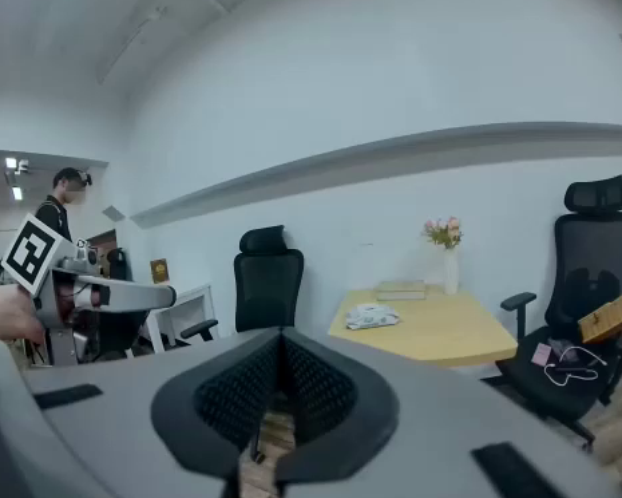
1. What depth does the camera see the point at (373,316) at (mm)?
740
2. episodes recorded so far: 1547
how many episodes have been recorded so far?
1547 episodes
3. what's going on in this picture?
a gripper's dark jaws are in front of a room with black office chairs, a yellow table holding a vase of flowers, and a person in a cap standing off to the left.
4. Which is nearer to the camera, would you say: the surface at (391,138) or the surface at (115,129)?
surface at (391,138)
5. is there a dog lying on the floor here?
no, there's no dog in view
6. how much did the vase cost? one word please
unknown
